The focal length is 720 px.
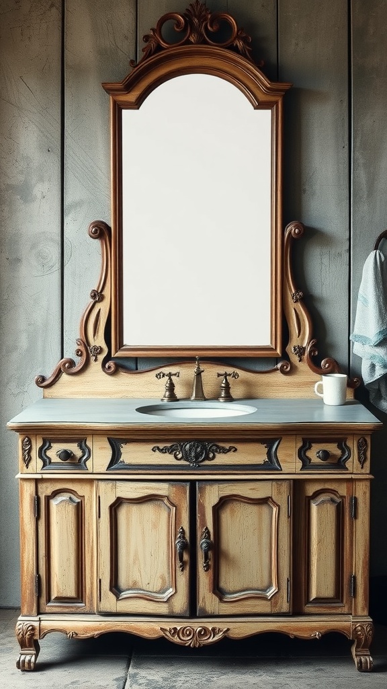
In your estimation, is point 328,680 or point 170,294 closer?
point 328,680

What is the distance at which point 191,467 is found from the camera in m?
2.61

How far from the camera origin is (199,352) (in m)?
3.10

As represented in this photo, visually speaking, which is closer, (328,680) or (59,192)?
(328,680)

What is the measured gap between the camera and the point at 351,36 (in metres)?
3.09

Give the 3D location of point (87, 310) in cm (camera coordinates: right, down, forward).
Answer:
(-45, -15, 311)

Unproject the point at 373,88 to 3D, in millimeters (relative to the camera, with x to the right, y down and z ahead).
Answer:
(769, -1094, 3096)

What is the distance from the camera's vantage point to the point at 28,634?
8.77 feet

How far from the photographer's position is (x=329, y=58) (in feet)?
10.2

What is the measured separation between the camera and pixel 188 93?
10.0ft

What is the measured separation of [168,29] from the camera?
3.08 meters

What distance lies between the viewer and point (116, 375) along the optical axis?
3.10 m

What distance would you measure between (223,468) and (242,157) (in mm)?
1333

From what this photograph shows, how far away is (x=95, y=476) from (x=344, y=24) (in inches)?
84.6

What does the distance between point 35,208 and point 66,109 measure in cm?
45

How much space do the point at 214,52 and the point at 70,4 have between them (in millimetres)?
669

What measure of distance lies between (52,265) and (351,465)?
1.52 metres

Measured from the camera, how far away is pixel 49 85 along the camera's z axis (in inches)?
123

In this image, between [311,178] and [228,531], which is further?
[311,178]

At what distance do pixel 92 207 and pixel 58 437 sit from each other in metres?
1.05

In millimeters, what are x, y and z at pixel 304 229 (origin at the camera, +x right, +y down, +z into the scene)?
(472, -492, 3088)
